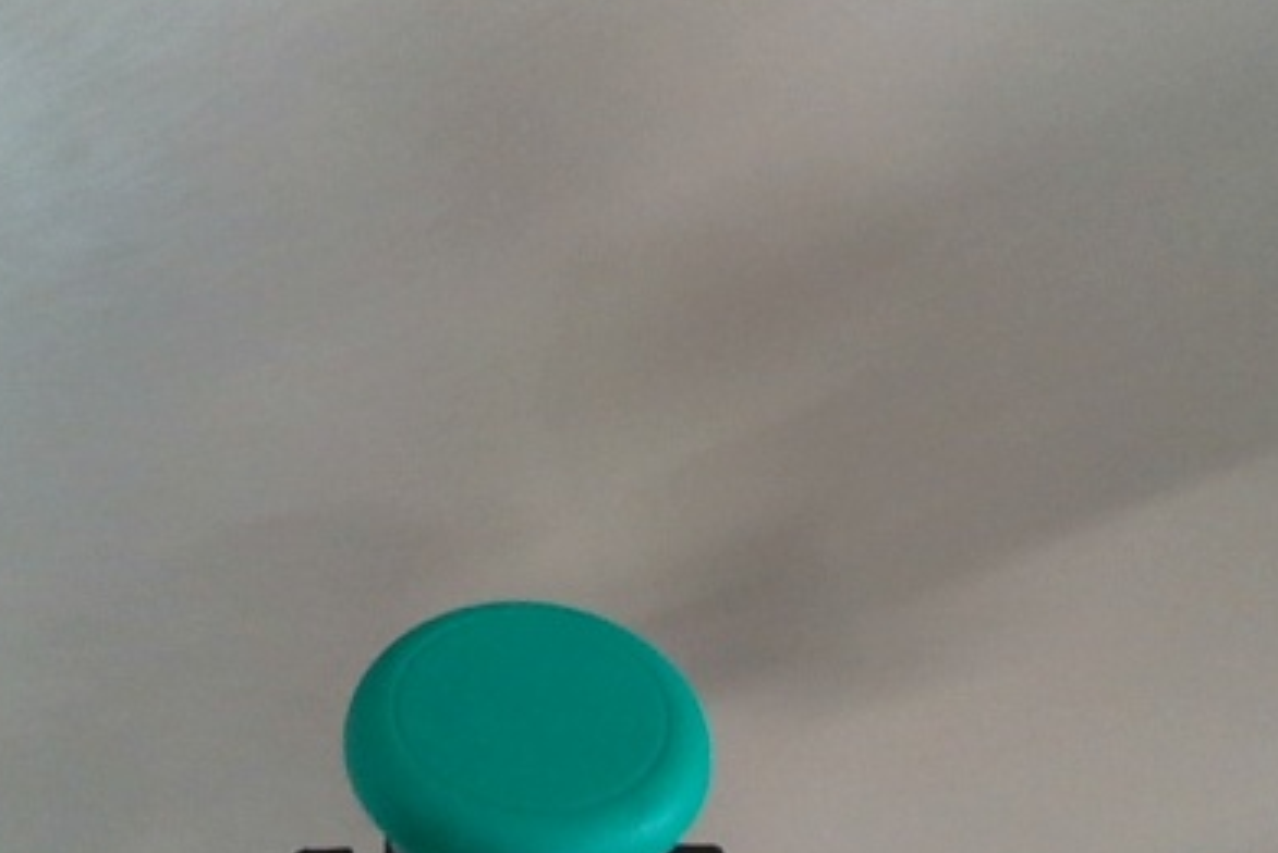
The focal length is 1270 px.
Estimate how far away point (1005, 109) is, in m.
0.179
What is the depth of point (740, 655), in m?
0.226
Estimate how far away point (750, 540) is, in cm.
21.5
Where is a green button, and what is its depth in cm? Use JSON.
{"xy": [524, 736], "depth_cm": 13.2}
